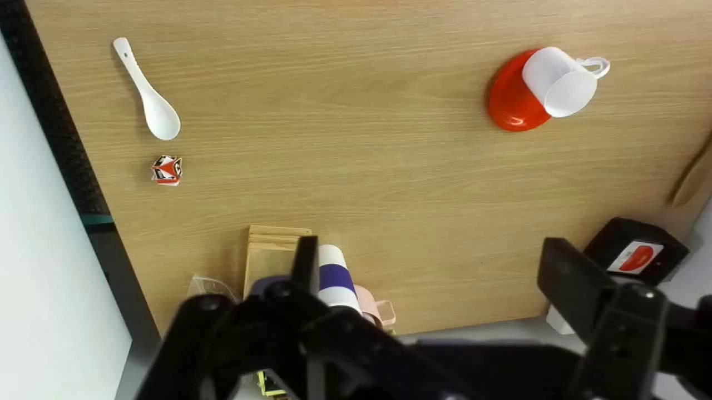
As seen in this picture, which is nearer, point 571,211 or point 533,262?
point 571,211

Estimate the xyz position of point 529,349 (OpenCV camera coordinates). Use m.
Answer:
(0.040, 0.035, 0.095)

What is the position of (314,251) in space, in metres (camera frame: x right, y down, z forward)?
(-0.015, 0.017, 0.144)

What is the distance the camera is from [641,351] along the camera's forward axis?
0.085 m

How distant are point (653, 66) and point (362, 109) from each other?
498 mm

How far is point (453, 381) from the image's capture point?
7.4cm

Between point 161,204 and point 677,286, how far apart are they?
1202 millimetres

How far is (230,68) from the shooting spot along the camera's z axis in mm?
576

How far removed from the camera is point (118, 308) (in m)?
0.880

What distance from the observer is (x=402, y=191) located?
2.437 ft

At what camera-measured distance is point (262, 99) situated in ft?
1.992

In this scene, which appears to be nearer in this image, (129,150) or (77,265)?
(129,150)

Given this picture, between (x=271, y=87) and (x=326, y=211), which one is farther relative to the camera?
(x=326, y=211)

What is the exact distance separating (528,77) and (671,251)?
58.8 cm

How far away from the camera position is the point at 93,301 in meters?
0.769

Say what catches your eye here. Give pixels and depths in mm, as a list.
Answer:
- spoon (147, 91): 567 mm
- plate (509, 100): 664 mm
- cup (548, 78): 588 mm

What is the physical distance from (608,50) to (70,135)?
2.892 ft

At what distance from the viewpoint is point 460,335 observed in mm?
1025
